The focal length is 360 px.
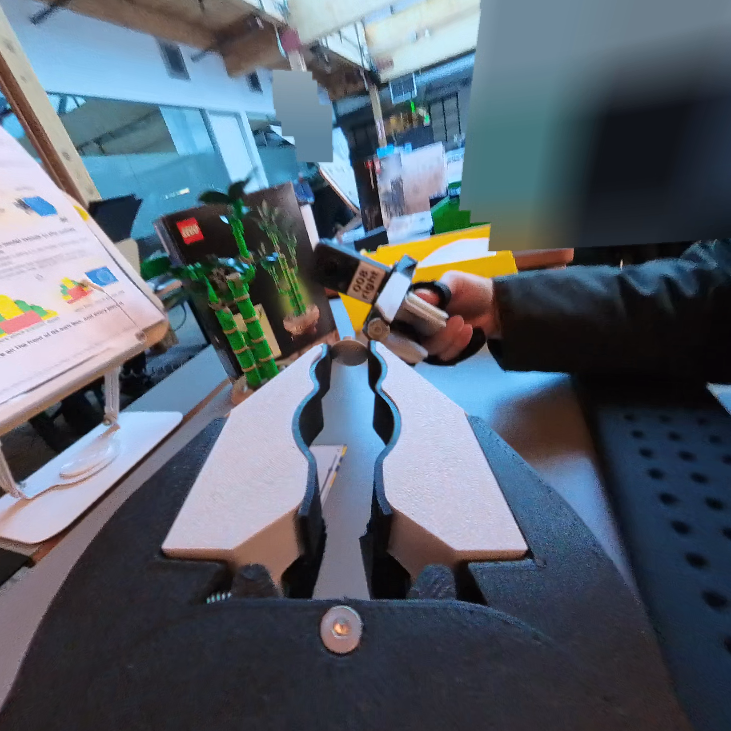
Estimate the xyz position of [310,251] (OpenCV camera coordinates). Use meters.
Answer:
(-0.089, -0.177, 0.564)

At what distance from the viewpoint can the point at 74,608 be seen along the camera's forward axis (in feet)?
0.173

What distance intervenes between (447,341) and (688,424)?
7.73 inches

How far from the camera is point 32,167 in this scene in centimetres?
42.4

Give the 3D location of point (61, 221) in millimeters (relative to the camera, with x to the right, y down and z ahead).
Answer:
(-374, -175, 431)

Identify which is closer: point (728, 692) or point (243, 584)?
point (243, 584)

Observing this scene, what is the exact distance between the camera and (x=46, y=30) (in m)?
3.592

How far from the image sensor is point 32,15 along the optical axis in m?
3.495

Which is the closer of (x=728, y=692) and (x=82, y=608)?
(x=82, y=608)

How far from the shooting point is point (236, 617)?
0.049 metres

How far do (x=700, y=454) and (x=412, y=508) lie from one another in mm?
301

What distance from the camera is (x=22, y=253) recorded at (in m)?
0.388

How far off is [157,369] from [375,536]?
2.993 m

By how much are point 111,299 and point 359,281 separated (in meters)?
0.321

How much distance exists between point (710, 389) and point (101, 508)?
0.614m

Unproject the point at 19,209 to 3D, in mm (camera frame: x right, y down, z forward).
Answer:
(-395, -177, 398)

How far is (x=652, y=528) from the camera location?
0.738 ft

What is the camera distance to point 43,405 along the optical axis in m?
0.354

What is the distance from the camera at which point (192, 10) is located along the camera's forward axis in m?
4.980

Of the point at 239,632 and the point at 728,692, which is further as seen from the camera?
the point at 728,692

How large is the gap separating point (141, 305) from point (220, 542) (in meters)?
0.507
